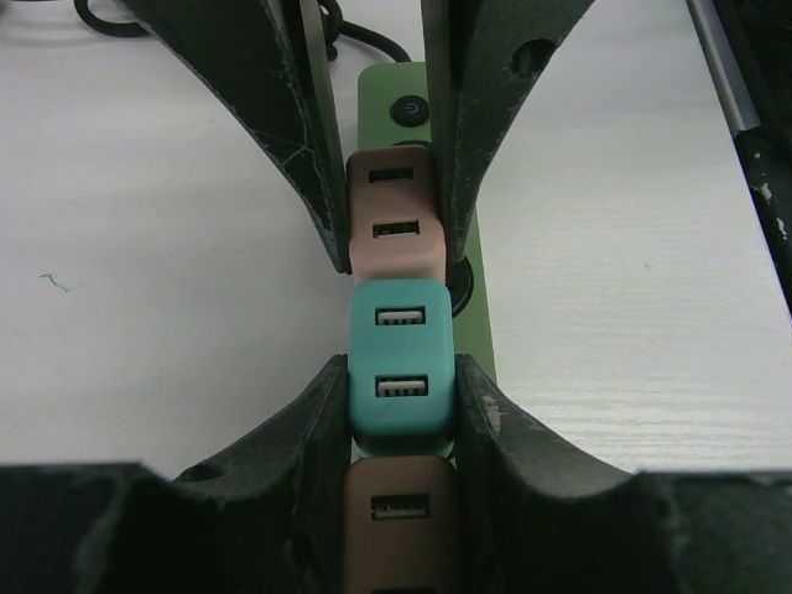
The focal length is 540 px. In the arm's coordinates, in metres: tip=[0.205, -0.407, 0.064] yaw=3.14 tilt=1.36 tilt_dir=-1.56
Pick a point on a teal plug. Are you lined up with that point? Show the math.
Teal plug: pixel (401, 337)
Where the gripper would land if lowered vertically: (404, 365)
Error right in the image ≈ 0.002 m
Error up in the image ≈ -0.001 m
Image right, in the arm's axes = (cos(yaw), sin(yaw)) = (cos(3.14), sin(3.14)) = (-1.000, 0.002)
Image up, in the arm's axes = (-sin(yaw), cos(yaw)) = (-0.002, -1.000)
Move = error right * image right + error up * image up = 0.002 * (-1.000, 0.002) + (-0.001) * (-0.002, -1.000) = (-0.002, 0.001) m
New position = tip + move = (0.205, -0.407) + (-0.002, 0.001) = (0.203, -0.406) m
Distance to move = sqrt((-0.002)^2 + 0.001^2) = 0.002 m
Lined up (within 0.02 m)? 0.002 < 0.02, so yes
